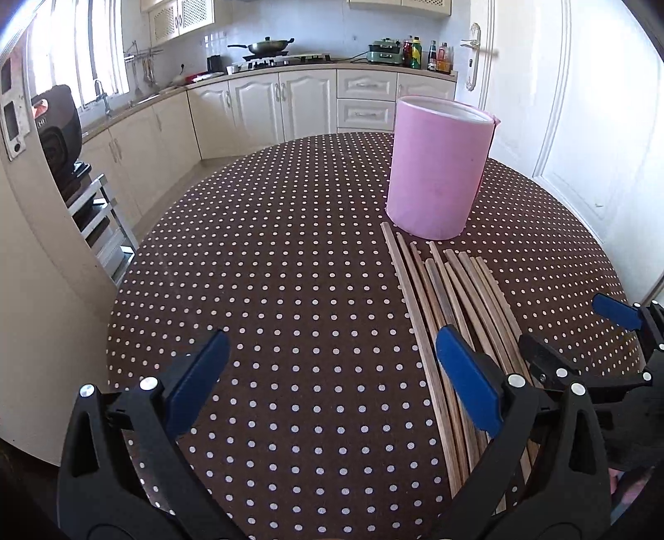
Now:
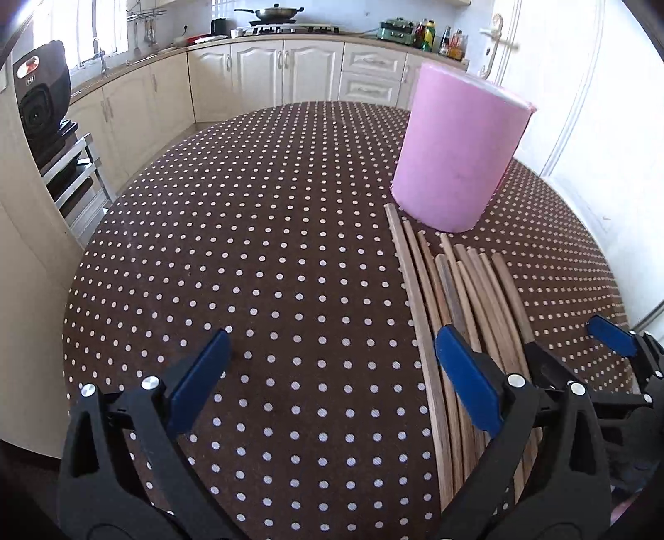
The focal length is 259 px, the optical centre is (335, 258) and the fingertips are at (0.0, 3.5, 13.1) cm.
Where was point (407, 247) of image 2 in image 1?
[401, 258]
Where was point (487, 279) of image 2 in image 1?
[478, 279]
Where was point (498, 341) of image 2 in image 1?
[491, 336]
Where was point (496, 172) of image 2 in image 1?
[470, 183]
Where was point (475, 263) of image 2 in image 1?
[465, 265]
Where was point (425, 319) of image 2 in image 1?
[422, 323]
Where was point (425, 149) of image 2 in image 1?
[407, 172]
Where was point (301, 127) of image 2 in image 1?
[304, 162]
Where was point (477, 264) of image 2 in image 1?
[467, 265]
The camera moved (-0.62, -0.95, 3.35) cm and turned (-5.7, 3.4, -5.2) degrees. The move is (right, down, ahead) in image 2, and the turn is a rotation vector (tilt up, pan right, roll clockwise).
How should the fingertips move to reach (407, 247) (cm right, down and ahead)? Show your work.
Match in image 1: (401, 258)
Lens distortion: small
With the camera's turn undone = (401, 258) rotated by (5.7, -3.4, 5.2) degrees = (386, 238)
Shift in x = 386 - 407 = -21 px
Pixels from centre = 386 - 335 = 51 px
Depth = (focal length × move right - pixels from centre × move ahead) / shift = (259 × (-0.62) - 51 × 3.35) / (-21) = (-160.58 - 170.85) / (-21) = -331.43 / (-21) = 15.8 cm
Right of the camera = (x - centre x) × depth / focal length = (407 - 335) × 15.8 / 259 = 4.4 cm
Down from the camera = (y - centre y) × depth / focal length = (247 - 258) × 15.8 / 259 = -0.7 cm
Offset = (right, down, depth) - fingertips = (4.4, -0.7, 15.8) - (0.0, 3.5, 13.1) = (4.4, -4.2, 2.7) cm
Would the fingertips close on that exact spot? no
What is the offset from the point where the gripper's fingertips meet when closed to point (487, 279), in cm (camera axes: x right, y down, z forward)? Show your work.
Match in image 1: (478, 279)
Lens distortion: too large to triangulate
Estimated depth ≈ 14.0 cm
Right of the camera ≈ 9.4 cm
Down from the camera ≈ 1.3 cm
Offset = (right, down, depth) - fingertips = (9.4, 1.3, 14.0) - (0.0, 3.5, 13.1) = (9.4, -2.2, 0.9) cm
Would the fingertips close on that exact spot? no
